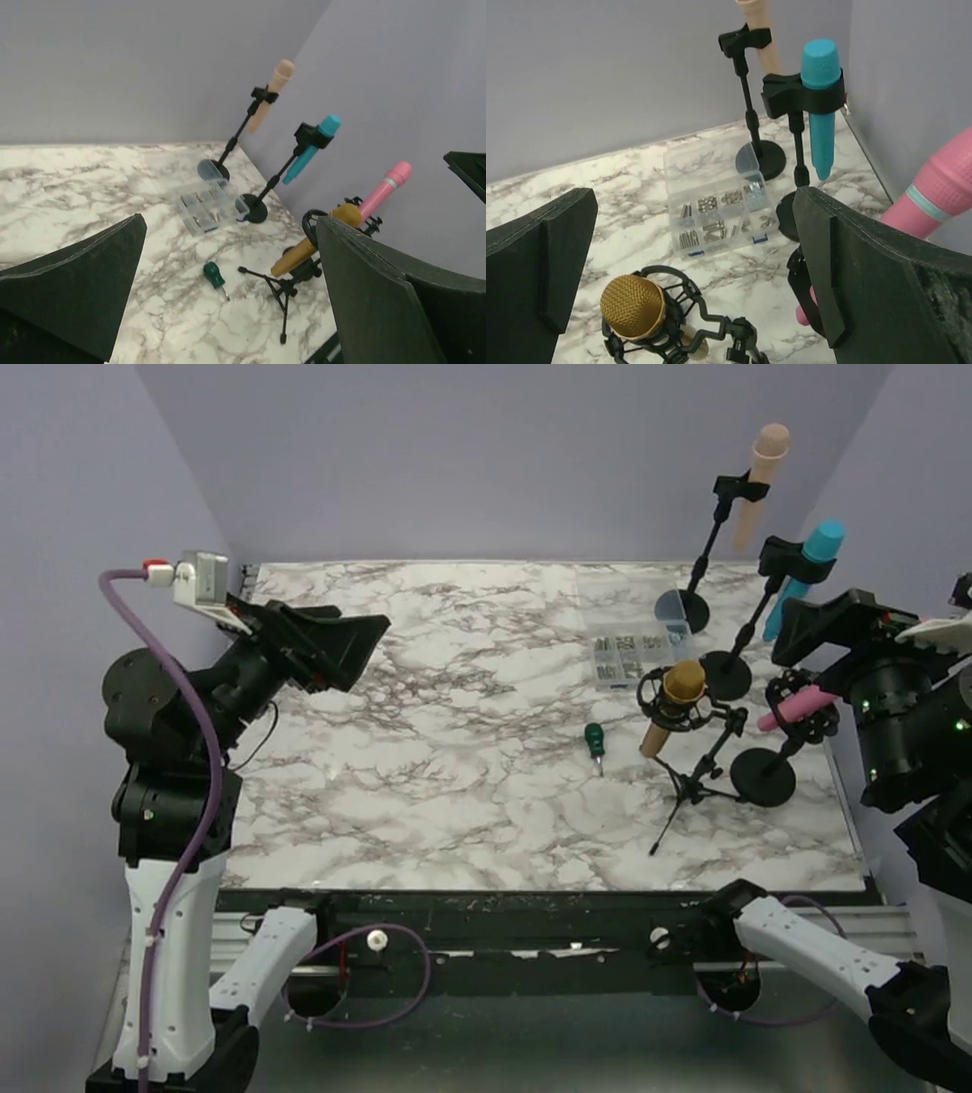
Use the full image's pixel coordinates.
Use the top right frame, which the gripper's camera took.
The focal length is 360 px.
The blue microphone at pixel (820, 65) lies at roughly 39.2 centimeters from the camera.
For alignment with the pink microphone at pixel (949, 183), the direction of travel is right.
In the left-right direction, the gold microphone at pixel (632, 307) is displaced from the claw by 5.2 centimeters to the left.
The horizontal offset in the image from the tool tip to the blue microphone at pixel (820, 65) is 13.3 centimeters to the right.
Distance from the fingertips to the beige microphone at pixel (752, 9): 44.2 centimeters.
